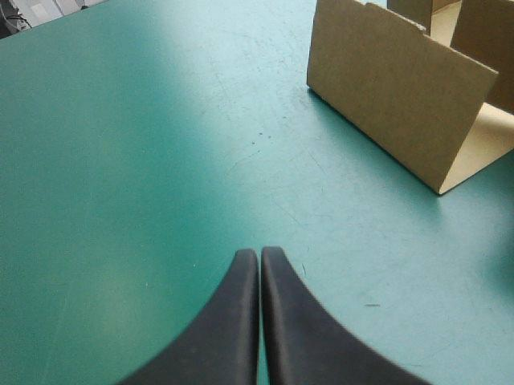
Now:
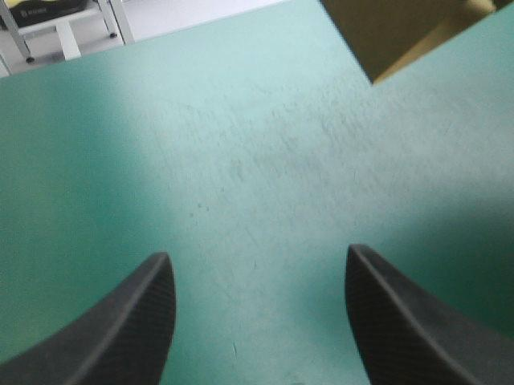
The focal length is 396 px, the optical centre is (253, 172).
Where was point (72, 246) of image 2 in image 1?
[139, 175]
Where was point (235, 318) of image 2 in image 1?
[303, 241]
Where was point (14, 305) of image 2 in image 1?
[90, 229]
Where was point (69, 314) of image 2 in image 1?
[141, 235]
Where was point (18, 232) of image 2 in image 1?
[87, 162]
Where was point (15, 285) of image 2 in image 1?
[89, 211]
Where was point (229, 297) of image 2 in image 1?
[296, 222]
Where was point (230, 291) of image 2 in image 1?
[296, 216]
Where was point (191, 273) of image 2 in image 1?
[256, 199]
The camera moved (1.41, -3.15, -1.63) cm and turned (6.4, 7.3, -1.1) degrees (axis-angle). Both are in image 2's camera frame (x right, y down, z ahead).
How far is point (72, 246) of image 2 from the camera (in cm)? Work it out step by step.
Same point in image 1: (139, 175)
Lens distortion: small
With the camera's turn undone = (139, 175) rotated by (-6.4, -7.3, 1.1) degrees = (80, 218)
Disparity in y = 218 - 246 = -28 px
Pixels from centre = 218 - 172 = 46 px
Depth = (focal length * move down - pixels from centre * move ahead) / disparity = (396 * (-3.15) - 46 * (-1.63)) / (-28) = (-1247.4 - (-74.98)) / (-28) = -1172.42 / (-28) = 41.9 cm
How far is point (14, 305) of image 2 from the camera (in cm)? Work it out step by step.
Same point in image 1: (90, 229)
Lens distortion: small
With the camera's turn undone = (90, 229) rotated by (-6.4, -7.3, 1.1) degrees = (21, 276)
Disparity in y = 276 - 305 = -29 px
Pixels from centre = 276 - 172 = 104 px
Depth = (focal length * move down - pixels from centre * move ahead) / disparity = (396 * (-3.15) - 104 * (-1.63)) / (-29) = (-1247.4 - (-169.52)) / (-29) = -1077.88 / (-29) = 37.2 cm
